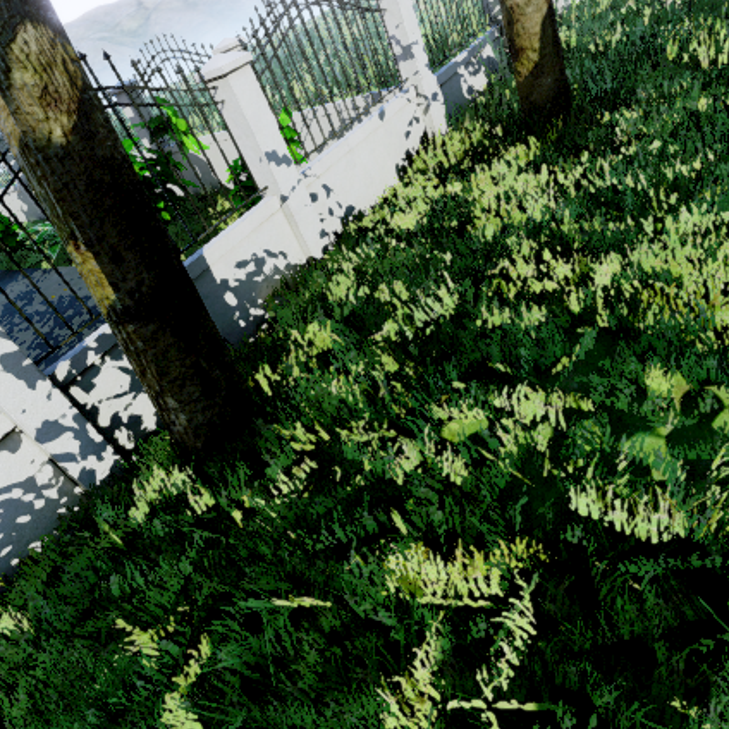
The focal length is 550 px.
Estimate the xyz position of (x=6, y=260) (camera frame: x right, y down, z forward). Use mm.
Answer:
(-8718, -2567, 13817)

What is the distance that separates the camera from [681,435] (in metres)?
3.20

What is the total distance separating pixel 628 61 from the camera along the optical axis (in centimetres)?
760

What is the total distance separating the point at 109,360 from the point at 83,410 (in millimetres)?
448

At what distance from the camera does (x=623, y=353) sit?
11.2 ft

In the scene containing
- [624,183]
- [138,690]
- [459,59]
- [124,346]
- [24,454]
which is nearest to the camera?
[138,690]

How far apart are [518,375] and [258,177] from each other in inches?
147

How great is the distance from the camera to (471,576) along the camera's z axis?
2.62m

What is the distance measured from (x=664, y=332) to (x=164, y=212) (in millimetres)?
8342

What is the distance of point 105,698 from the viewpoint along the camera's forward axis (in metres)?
2.93

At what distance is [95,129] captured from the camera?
318 centimetres

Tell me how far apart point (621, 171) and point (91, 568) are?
5486 mm

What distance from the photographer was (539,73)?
20.4ft

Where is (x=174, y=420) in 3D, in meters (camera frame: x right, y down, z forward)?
(-1.36, 0.39, 4.04)

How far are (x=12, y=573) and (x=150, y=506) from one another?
3.98 feet

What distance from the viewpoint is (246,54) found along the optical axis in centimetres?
532

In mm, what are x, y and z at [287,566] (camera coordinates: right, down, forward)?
(-433, 1159, 3229)

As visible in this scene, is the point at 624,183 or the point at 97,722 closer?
the point at 97,722

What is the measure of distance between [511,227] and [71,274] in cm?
952

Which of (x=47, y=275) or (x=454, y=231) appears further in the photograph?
(x=47, y=275)

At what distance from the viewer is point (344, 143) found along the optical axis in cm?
675

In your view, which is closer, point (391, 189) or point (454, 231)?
point (454, 231)

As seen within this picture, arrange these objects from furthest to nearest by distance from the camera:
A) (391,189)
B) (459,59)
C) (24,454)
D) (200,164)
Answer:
(200,164) > (459,59) > (391,189) > (24,454)
